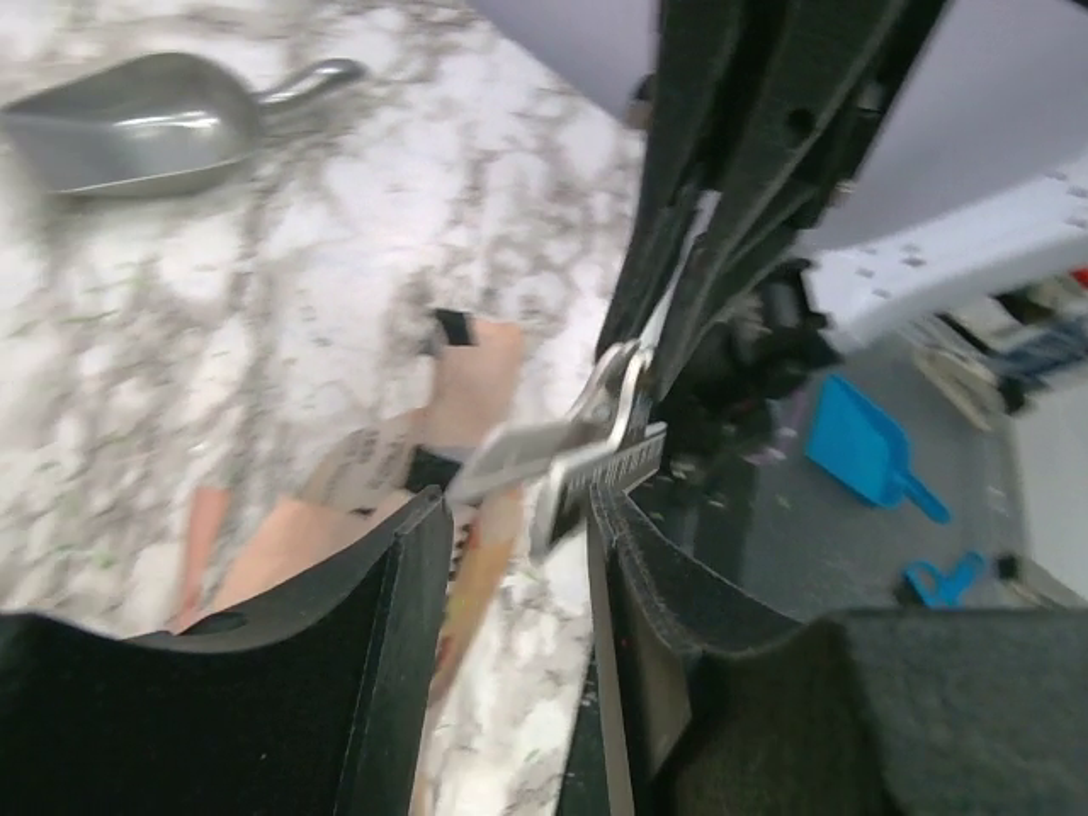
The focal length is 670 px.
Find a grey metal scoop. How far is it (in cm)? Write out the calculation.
Location: (160, 123)
Edge pixels: (182, 53), (182, 192)
Size in the image = 192 - 53 = 139 px
True size ≈ 8.8 cm
Depth = focal length × true size / size in the image = 670 × 8.8 / 139 = 42.4 cm
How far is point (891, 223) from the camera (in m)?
0.755
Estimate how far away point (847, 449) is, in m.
0.681
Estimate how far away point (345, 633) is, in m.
0.072
